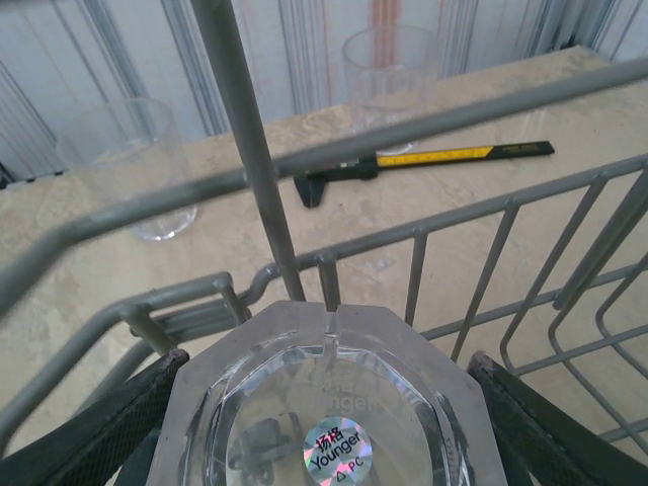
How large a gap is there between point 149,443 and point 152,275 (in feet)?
0.809

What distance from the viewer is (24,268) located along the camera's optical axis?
0.066 meters

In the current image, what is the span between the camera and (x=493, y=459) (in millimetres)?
72

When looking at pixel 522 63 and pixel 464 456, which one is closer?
pixel 464 456

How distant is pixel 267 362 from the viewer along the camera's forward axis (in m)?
0.087

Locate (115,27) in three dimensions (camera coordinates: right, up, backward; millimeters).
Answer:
(-204, 211, -392)

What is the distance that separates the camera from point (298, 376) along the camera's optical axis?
8.8 cm

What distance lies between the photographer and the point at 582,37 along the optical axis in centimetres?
50.6

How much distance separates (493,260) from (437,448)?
7.8 centimetres

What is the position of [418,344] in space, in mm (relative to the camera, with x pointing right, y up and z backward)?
(22, -23, -89)

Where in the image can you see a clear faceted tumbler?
(334, 375)

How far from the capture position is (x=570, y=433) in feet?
0.216

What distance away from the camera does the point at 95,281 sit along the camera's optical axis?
1.004 ft

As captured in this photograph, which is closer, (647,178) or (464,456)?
(464,456)

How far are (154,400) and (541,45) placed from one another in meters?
0.623

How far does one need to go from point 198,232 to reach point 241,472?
0.902 ft

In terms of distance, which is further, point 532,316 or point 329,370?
point 532,316

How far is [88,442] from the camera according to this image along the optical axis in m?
0.063
